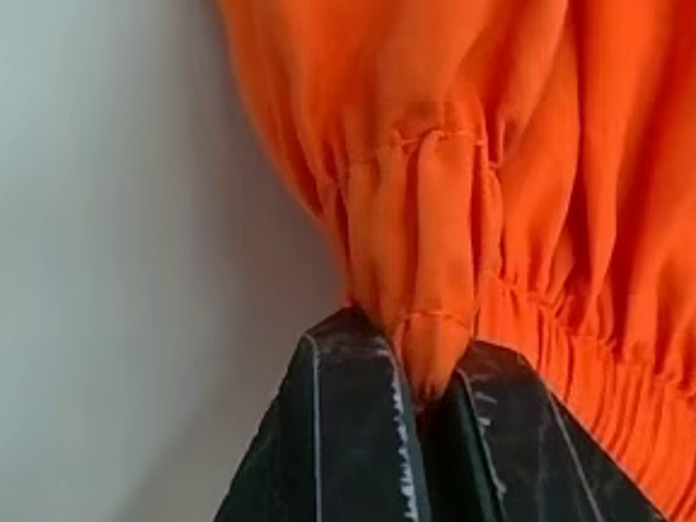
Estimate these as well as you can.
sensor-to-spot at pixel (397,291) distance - 8.8 cm
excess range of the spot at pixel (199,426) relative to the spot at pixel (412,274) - 3.0 cm
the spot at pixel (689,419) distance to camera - 11.6 cm
